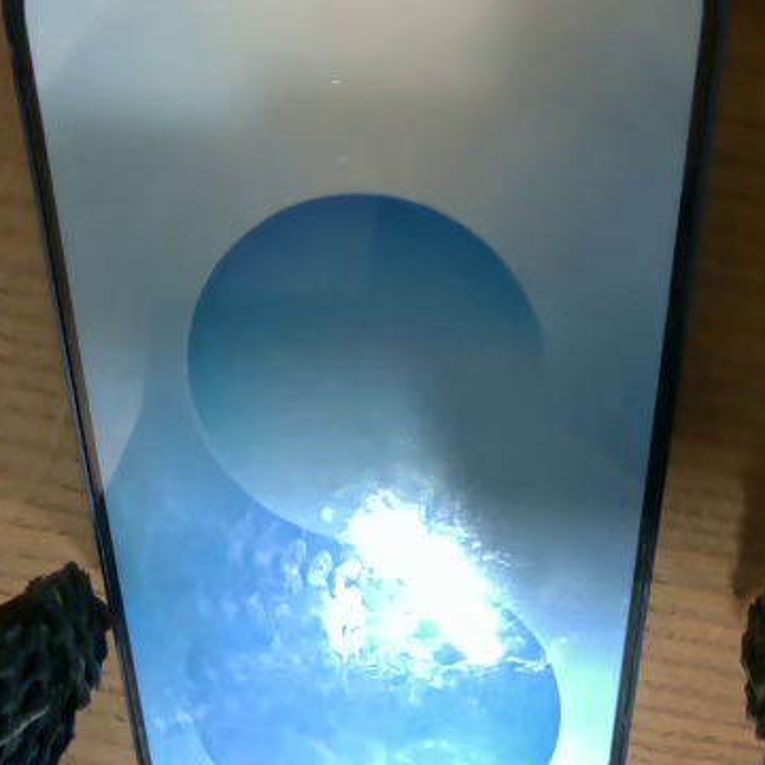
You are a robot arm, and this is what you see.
What forward advance puts the fingertips level with the phone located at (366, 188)? Reply in plain English.
Answer: About 0.4 in along the axis.
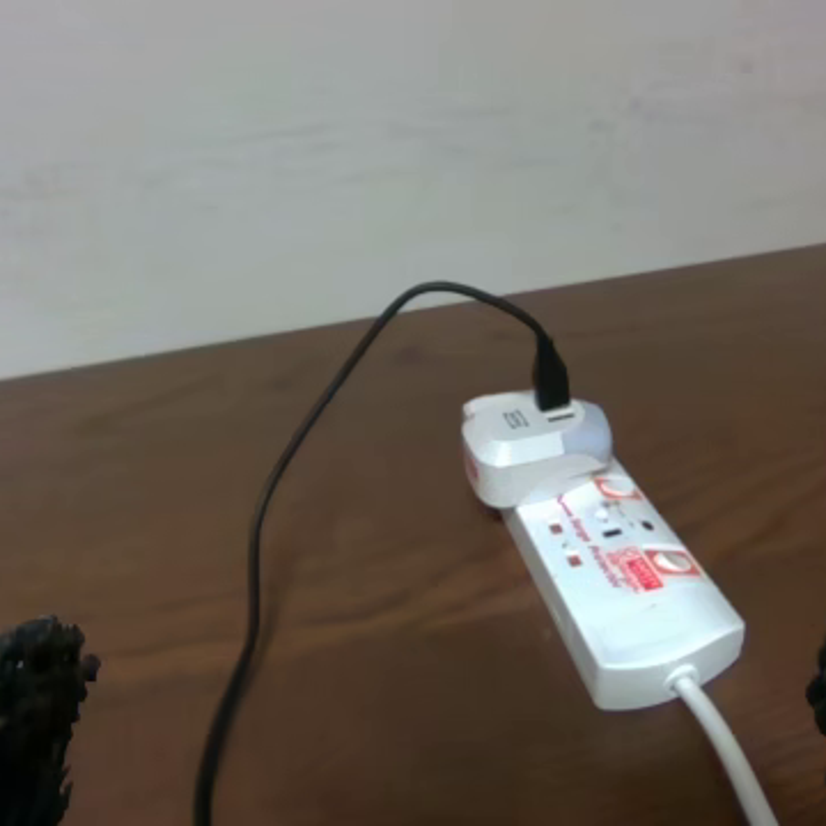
What forward advance puts the fingertips level with the power strip located at (650, 622)? Reply in plain English.
Answer: About 6.0 in along the axis.
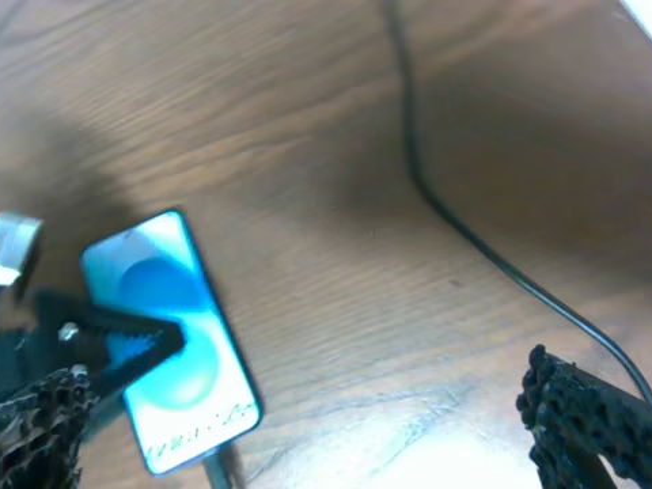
What forward advance puts the fingertips level with the phone located at (192, 401)? Reply in plain English.
Answer: About 5.5 in along the axis.
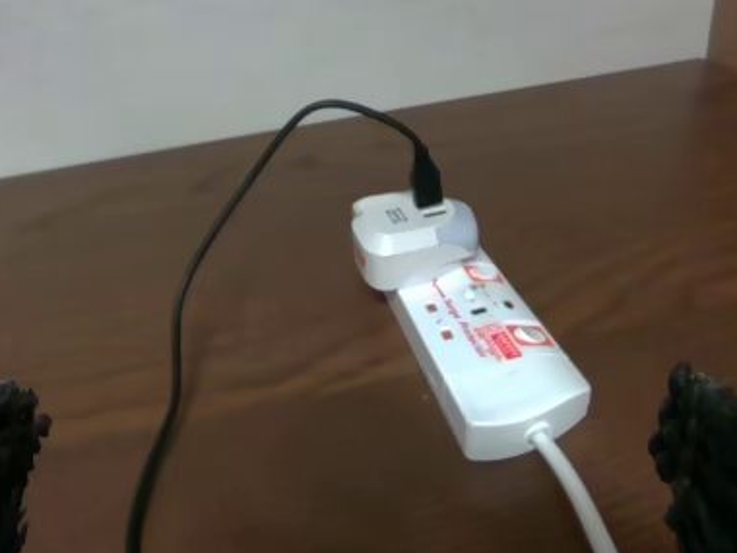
What forward advance puts the fingertips level with the power strip located at (512, 390)? Reply in plain English.
Answer: About 5.9 in along the axis.
